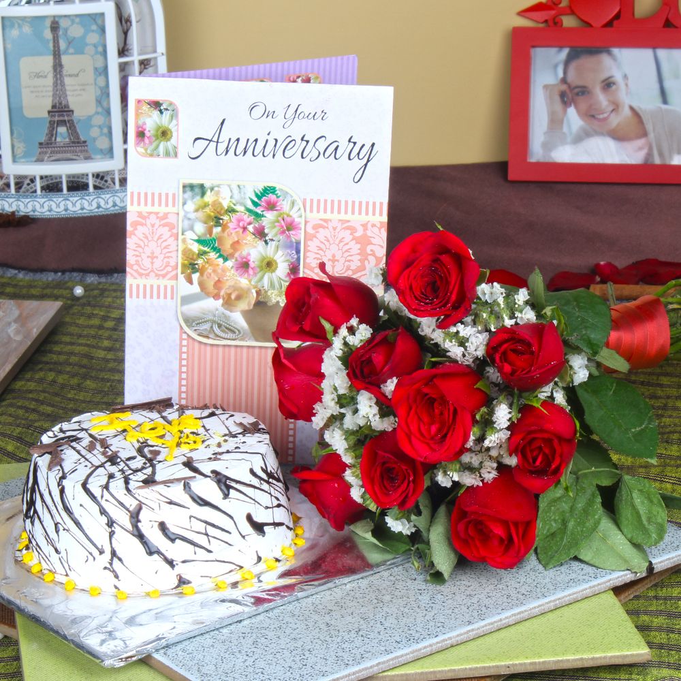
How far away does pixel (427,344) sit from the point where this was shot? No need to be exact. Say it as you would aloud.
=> sixty-six centimetres
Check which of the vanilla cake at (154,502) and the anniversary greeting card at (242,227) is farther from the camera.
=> the anniversary greeting card
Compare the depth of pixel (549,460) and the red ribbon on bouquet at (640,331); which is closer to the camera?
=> pixel (549,460)
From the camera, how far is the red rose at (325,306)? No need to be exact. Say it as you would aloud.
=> sixty-seven centimetres
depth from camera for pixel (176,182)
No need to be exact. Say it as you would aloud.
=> seventy-seven centimetres
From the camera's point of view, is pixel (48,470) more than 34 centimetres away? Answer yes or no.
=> yes
